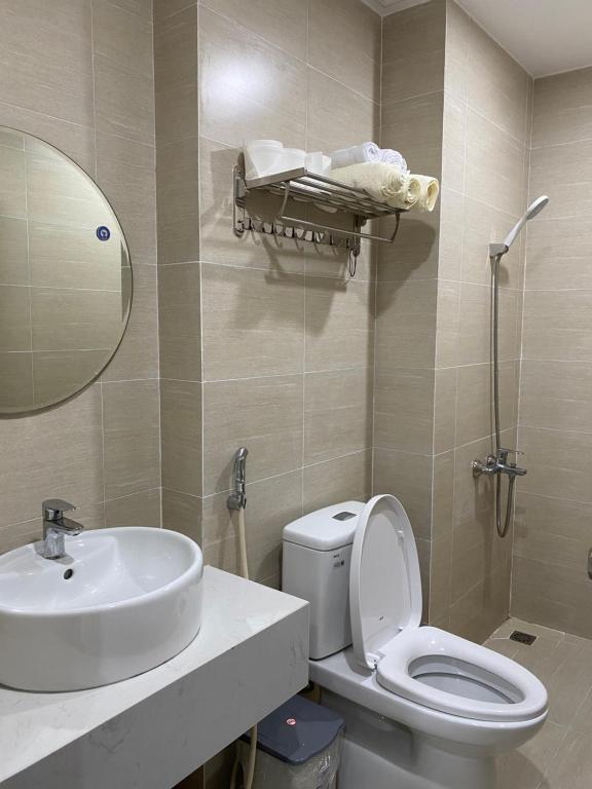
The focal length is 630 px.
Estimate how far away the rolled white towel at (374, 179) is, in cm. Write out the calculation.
Opposite edges: (333, 168), (401, 198)
Physical size ≈ 21.4 cm
Apparent size = √((401 − 333)² + (198 − 168)²) = 74 px
Depth = focal length × physical size ÷ apparent size = 630 × 21.4 ÷ 74 = 182.2 cm
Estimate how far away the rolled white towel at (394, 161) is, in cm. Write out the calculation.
Opposite edges: (380, 151), (408, 166)
Physical size ≈ 9.5 cm
Apparent size = √((408 − 380)² + (166 − 151)²) = 32 px
Depth = focal length × physical size ÷ apparent size = 630 × 9.5 ÷ 32 = 187.0 cm
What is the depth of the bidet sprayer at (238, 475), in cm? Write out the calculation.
Opposite edges: (239, 448), (237, 511)
Physical size ≈ 17.9 cm
Apparent size = √((239 − 237)² + (511 − 448)²) = 63 px
Depth = focal length × physical size ÷ apparent size = 630 × 17.9 ÷ 63 = 179.0 cm
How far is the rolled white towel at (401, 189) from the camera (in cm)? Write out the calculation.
Opposite edges: (407, 173), (407, 210)
Physical size ≈ 11.1 cm
Apparent size = 210 − 173 = 37 px
Depth = focal length × physical size ÷ apparent size = 630 × 11.1 ÷ 37 = 189.0 cm
